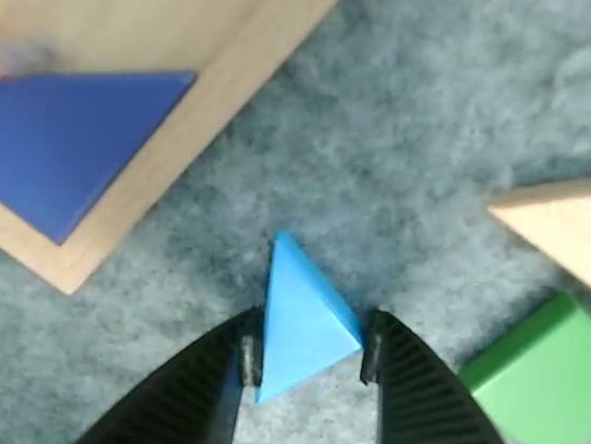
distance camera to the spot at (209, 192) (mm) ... 109
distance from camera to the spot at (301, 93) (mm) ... 100
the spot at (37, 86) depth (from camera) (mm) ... 93
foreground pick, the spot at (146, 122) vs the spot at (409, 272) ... spot at (146, 122)
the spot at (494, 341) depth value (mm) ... 122
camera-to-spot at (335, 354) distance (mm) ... 110
